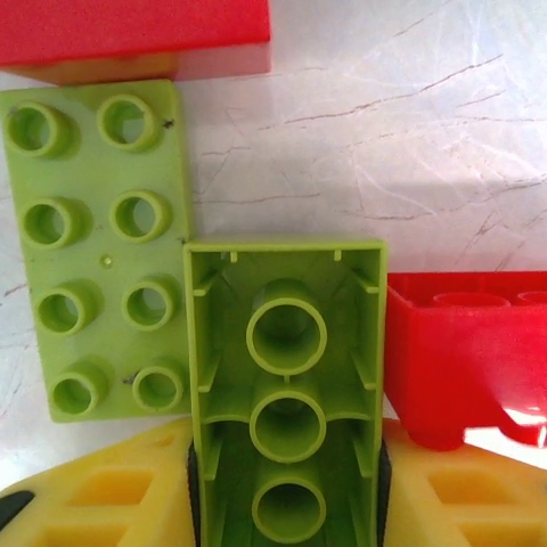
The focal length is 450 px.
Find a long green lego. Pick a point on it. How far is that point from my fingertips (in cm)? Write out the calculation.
Where the fingertips would meet: at (289, 444), depth ≈ 9.3 cm
Long green lego: at (95, 153), depth ≈ 7.8 cm
Ahead = object depth − fingertip depth = 7.8 − 9.3 = -1.5 cm
Right of the fingertips ≈ -3.4 cm
Down from the fingertips ≈ -5.7 cm
Straight-line distance = √(ahead² + right² + down²) = √((-1.5)² + (-3.4)² + (-5.7)²) = 6.8 cm
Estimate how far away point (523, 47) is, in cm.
8.6
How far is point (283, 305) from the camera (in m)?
0.083
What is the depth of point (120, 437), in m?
0.098
